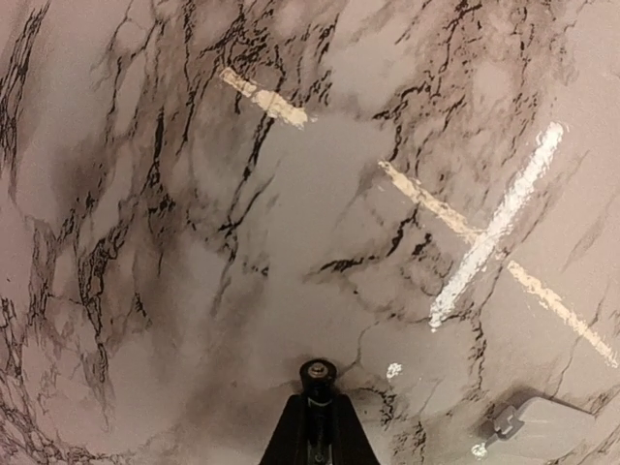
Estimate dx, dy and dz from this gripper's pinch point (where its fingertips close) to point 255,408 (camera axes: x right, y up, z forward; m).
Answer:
(-0.021, -0.003, 0.004)

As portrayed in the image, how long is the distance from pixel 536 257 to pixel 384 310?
0.047m

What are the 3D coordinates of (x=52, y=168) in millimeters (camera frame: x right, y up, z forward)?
(-87, 24, 82)

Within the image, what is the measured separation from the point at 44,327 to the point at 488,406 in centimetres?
17.3

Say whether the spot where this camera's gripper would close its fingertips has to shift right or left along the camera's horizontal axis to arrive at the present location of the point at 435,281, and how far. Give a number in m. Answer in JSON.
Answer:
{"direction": "right", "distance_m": 0.030}

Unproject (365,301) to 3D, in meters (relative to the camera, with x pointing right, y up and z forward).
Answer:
(0.013, -0.016, 0.085)

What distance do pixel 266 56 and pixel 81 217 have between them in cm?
7.4

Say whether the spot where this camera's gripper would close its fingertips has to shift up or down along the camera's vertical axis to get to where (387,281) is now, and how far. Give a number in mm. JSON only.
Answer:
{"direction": "up", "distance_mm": 42}

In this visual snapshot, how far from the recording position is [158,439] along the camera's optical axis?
108 mm

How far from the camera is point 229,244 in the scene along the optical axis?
0.084 metres

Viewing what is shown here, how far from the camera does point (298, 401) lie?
86 millimetres

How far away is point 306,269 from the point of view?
84mm

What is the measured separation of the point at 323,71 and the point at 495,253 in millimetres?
64

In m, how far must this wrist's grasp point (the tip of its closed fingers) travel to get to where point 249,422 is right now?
0.027

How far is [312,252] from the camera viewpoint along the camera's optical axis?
0.270 feet

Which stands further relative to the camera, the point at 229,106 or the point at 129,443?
the point at 129,443

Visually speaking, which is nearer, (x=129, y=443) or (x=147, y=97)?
(x=147, y=97)

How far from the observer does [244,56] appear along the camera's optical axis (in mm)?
71

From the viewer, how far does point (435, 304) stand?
8.3 cm

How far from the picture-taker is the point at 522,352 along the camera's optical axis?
0.085 metres

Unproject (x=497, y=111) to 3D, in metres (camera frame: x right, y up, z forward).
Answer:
(0.046, 0.032, 0.070)

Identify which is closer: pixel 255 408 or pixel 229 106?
pixel 229 106

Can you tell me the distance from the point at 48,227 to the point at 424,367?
0.434 feet

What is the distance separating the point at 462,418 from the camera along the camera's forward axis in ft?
0.306

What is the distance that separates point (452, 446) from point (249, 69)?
5.43 inches
